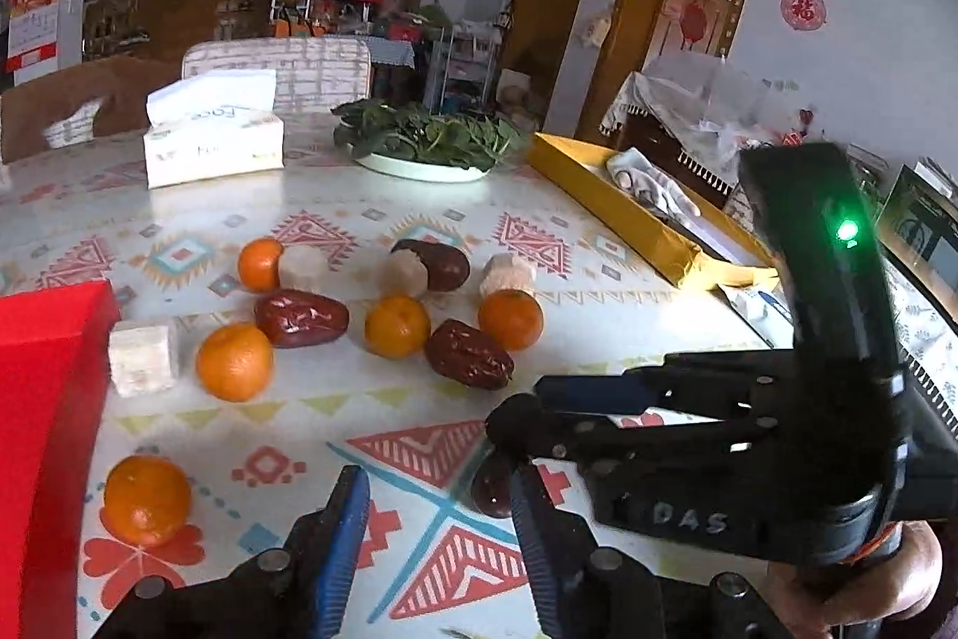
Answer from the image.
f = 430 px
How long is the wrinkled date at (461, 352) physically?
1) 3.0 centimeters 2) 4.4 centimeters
2
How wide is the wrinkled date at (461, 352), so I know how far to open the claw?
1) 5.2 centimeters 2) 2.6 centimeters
2
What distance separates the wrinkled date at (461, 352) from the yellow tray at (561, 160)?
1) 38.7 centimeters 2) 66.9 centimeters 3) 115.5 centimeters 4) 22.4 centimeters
1
